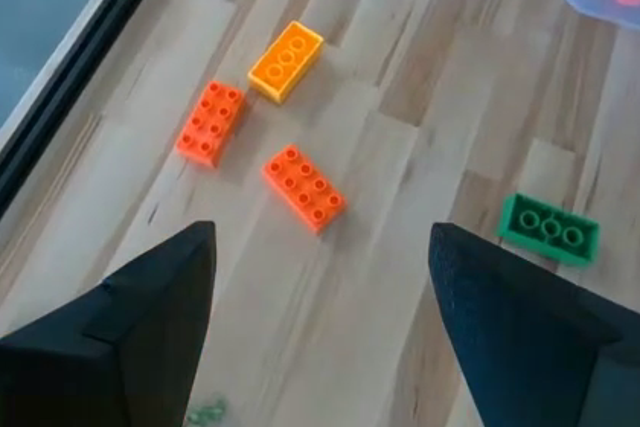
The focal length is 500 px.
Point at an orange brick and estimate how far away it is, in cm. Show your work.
Pixel: (294, 179)
Edges: (275, 156), (332, 219)
Span in pixels = sqrt((332 - 275)^2 + (219 - 156)^2) = 85 px
Real span: about 6.5 cm
Depth = focal length * real span / span in pixels = 500 * 6.5 / 85 = 38.2 cm
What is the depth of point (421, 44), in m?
0.43
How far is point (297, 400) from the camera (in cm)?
34.1
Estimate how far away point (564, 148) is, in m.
0.40
